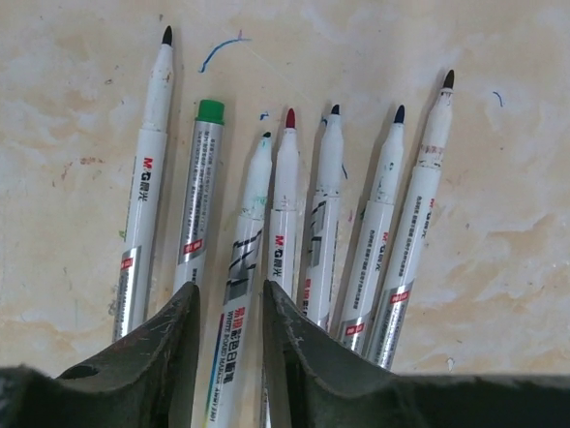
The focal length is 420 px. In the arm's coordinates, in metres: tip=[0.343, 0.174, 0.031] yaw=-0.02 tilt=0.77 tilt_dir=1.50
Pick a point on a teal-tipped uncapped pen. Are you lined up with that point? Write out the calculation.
Teal-tipped uncapped pen: pixel (252, 229)
Spot straight below the gripper: (231, 284)
Error right in the image ≈ 0.008 m
Error up in the image ≈ 0.020 m
Image right, in the arm's axes = (cos(yaw), sin(yaw)) = (cos(-0.02), sin(-0.02)) = (1.000, -0.020)
Image up, in the arm's axes = (-sin(yaw), cos(yaw)) = (0.020, 1.000)
Move = error right * image right + error up * image up = 0.008 * (1.000, -0.020) + 0.020 * (0.020, 1.000) = (0.008, 0.020) m
Goal = tip + move = (0.343, 0.174) + (0.008, 0.020) = (0.351, 0.194) m
Length of the move = sqrt(0.008^2 + 0.020^2) = 0.022 m
Lined up (within 0.02 m)? 0.022 >= 0.02, so no
